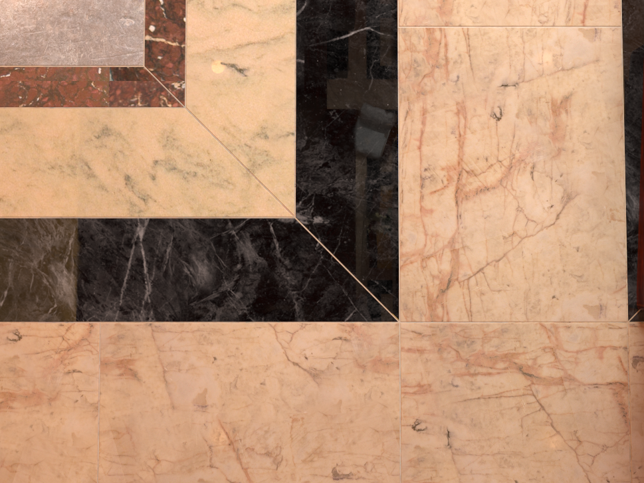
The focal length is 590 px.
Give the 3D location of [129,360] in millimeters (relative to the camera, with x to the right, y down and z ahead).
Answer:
(-420, 260, 1305)

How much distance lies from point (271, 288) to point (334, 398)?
0.28m

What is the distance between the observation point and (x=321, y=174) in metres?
1.30

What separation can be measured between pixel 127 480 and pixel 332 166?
0.82 m

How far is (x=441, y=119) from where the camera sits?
130 centimetres

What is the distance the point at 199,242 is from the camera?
51.2 inches

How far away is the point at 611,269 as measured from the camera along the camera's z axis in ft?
4.25

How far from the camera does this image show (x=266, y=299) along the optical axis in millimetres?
1300

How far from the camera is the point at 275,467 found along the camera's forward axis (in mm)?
1303

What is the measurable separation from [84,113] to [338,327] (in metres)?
0.74

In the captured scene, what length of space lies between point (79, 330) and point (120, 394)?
6.6 inches

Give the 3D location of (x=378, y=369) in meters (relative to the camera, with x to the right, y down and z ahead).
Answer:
(0.12, 0.28, 1.30)

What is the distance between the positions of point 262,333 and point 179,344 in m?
0.18

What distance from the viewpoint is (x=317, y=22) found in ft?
4.25

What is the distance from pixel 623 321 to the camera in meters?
1.30

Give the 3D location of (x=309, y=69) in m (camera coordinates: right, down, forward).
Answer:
(-0.03, -0.38, 1.30)

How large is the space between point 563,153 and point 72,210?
109 cm

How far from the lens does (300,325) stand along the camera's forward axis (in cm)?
130
